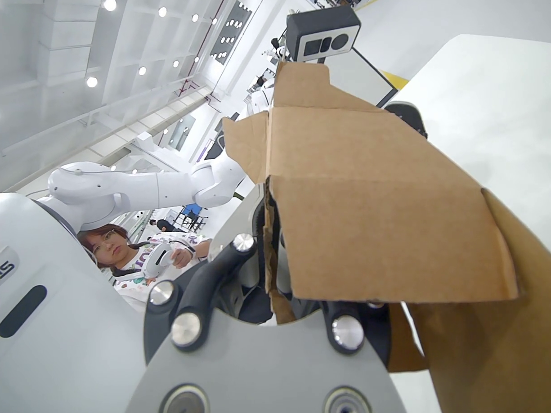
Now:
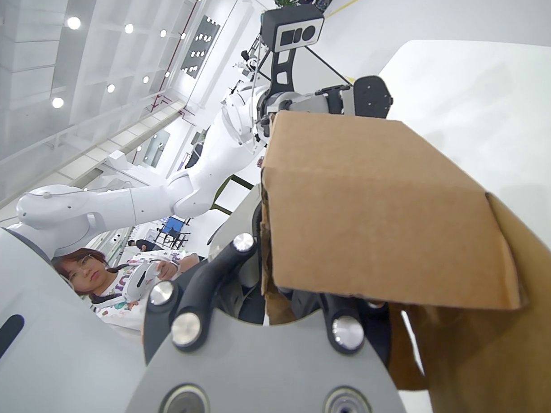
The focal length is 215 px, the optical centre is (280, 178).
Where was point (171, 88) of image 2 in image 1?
[199, 74]
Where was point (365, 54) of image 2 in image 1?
[402, 47]
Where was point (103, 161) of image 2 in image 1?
[132, 141]
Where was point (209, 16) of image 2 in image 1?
[242, 2]
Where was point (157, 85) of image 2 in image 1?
[186, 70]
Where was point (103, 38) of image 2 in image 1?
[138, 20]
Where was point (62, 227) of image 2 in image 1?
[89, 204]
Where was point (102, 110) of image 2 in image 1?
[133, 91]
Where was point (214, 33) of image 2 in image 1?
[245, 19]
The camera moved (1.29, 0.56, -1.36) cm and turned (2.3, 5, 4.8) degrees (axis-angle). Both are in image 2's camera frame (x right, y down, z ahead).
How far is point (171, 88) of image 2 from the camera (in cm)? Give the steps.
Same point in image 1: (199, 74)
Lens distortion: small
Corrected for the turn = (199, 74) rotated by (-2.3, -5, -4.8) degrees = (170, 89)
Disparity in x = 170 - 171 = -1 px, too small to triangulate
Depth by eye ≈ 617.8 cm
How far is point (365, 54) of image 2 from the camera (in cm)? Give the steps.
Same point in image 1: (402, 47)
Lens distortion: too large to triangulate
Depth by eye ≈ 174.8 cm
